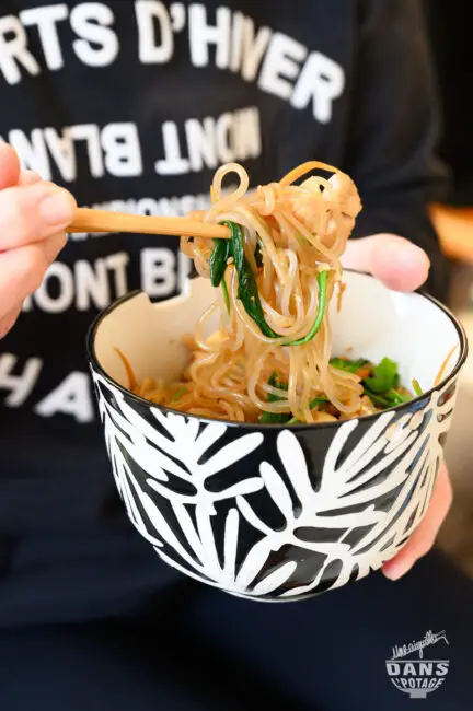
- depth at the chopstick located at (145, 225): 42 cm
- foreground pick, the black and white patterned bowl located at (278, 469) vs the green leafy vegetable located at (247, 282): The black and white patterned bowl
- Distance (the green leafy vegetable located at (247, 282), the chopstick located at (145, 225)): 6 cm
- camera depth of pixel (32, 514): 54 cm
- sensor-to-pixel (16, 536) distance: 54 cm
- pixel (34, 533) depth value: 54 cm
